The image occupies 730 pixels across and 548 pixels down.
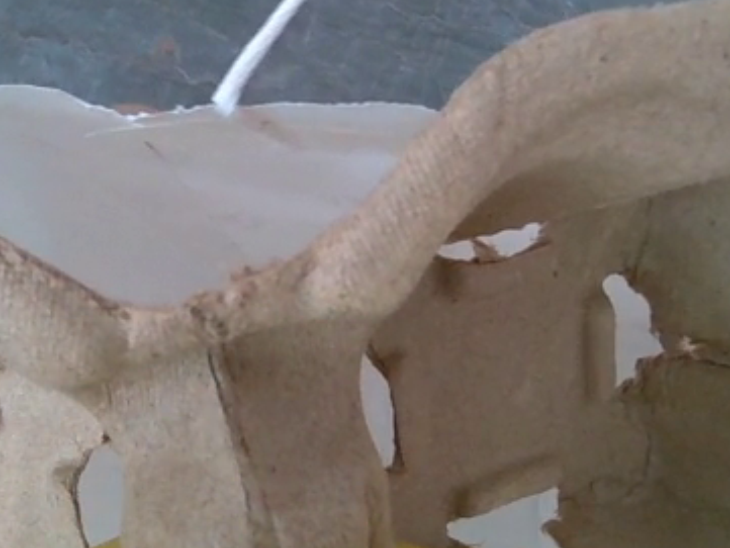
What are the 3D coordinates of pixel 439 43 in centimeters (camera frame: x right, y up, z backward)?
(4.1, 12.8, -44.7)

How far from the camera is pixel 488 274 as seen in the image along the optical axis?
12.6 centimetres

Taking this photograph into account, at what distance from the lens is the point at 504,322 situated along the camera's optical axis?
13.0 cm

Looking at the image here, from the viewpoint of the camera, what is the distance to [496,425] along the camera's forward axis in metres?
0.134

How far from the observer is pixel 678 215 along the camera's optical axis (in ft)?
0.436

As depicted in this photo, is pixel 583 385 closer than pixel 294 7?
Yes

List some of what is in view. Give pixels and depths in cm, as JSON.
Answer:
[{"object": "empty pulp cup carrier", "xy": [231, 389], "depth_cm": 6.8}]

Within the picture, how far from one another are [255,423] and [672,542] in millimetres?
104

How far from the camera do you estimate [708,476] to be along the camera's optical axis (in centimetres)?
14.4

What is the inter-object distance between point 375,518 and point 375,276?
0.023 meters

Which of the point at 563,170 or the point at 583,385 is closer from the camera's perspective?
the point at 563,170

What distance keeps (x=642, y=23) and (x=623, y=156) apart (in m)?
0.017

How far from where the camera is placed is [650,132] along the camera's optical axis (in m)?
0.085

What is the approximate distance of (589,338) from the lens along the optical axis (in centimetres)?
13.7

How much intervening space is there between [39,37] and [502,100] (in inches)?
19.36

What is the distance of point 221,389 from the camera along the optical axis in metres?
0.067

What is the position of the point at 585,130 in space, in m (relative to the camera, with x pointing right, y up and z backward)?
(0.022, 0.014, -0.082)

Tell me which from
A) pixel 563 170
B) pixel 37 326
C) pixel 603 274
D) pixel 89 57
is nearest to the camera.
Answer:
pixel 37 326
